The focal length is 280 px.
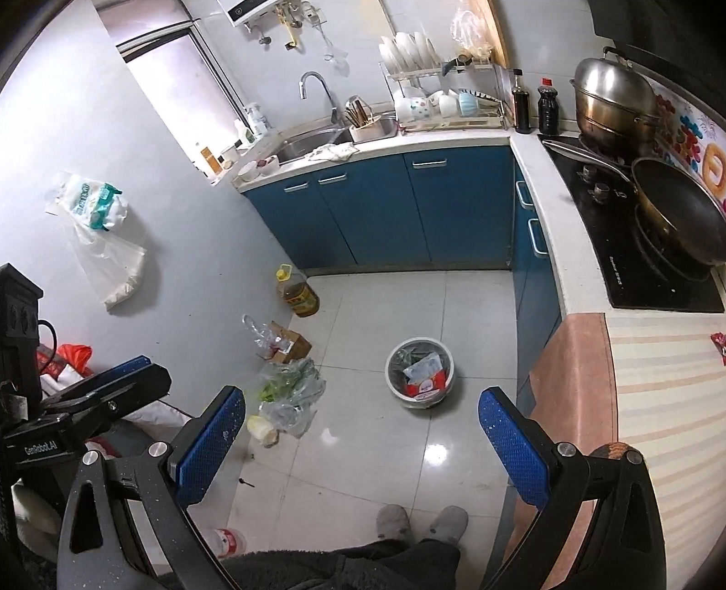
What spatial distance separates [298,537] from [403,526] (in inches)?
19.78

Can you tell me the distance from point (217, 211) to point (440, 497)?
1548 mm

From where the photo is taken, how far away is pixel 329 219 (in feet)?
4.40

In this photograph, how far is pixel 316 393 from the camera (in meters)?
1.30

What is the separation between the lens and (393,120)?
1.18m

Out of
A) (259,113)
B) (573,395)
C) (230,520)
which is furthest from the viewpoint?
(259,113)

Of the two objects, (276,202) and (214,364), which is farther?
(276,202)

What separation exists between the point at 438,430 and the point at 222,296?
1107 millimetres

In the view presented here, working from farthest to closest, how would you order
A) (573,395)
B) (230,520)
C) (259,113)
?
1. (259,113)
2. (230,520)
3. (573,395)

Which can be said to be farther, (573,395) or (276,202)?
(276,202)

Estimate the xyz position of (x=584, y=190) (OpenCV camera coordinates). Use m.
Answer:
(0.568, -0.276, 0.523)

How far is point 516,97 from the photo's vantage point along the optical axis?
0.66 m

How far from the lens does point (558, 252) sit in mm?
462

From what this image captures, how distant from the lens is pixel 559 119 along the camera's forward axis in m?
0.68

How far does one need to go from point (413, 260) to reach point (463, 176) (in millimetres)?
577

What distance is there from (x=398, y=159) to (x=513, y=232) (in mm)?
596

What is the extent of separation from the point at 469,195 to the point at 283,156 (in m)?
0.99

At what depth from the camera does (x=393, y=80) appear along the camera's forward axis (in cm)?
81.5

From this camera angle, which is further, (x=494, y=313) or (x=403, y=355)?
(x=494, y=313)

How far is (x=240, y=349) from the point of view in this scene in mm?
1266

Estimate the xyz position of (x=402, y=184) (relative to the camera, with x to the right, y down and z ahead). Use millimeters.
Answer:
(160, -449, 1080)

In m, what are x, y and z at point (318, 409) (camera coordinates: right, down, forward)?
(-0.216, 0.552, 1.271)

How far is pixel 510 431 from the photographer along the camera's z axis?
0.272 feet
